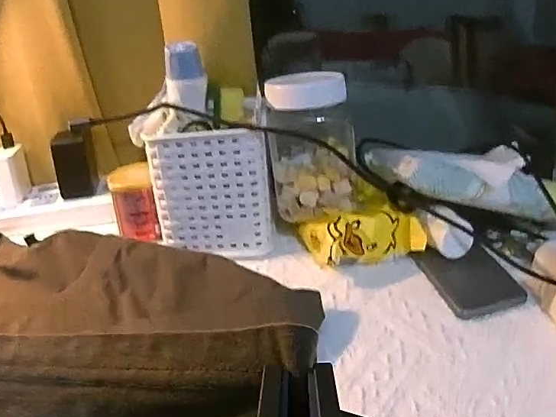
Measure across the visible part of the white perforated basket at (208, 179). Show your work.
Actual size ≈ 9.0 cm
Edges: (156, 200), (269, 189)
Apparent size = √((269 - 156)² + (200 - 189)²) = 114 px
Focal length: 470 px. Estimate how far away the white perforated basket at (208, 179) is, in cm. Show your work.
Depth = focal length · actual size / apparent size = 470 · 9.0 / 114 = 37.1 cm
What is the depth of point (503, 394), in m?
0.25
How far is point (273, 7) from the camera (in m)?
0.54
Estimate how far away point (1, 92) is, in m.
0.40
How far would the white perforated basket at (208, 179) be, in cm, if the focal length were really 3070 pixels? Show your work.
Depth = focal length · actual size / apparent size = 3070 · 9.0 / 114 = 242.4 cm
